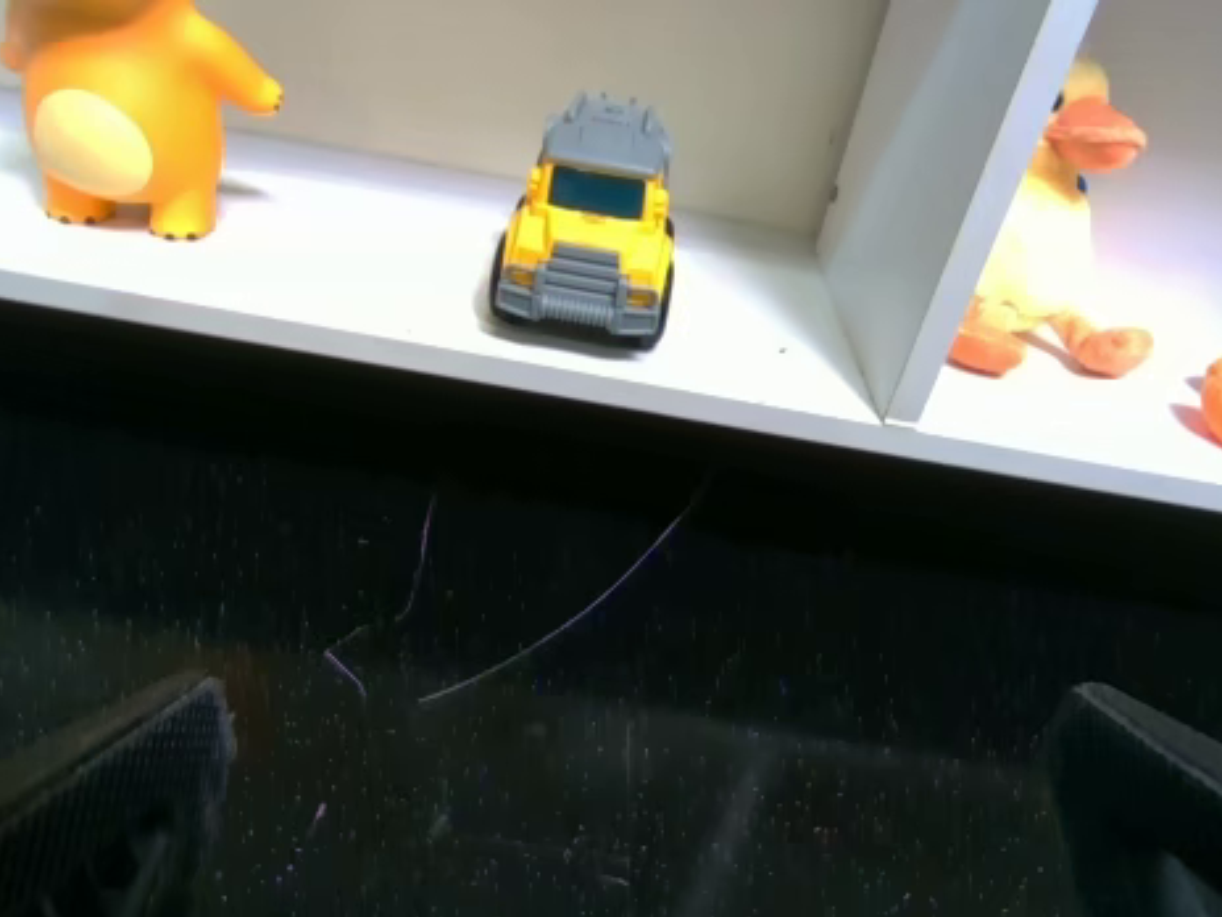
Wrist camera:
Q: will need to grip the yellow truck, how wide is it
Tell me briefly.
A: 5.3 centimeters
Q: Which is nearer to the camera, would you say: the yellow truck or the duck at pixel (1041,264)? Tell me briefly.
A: I'd say the yellow truck.
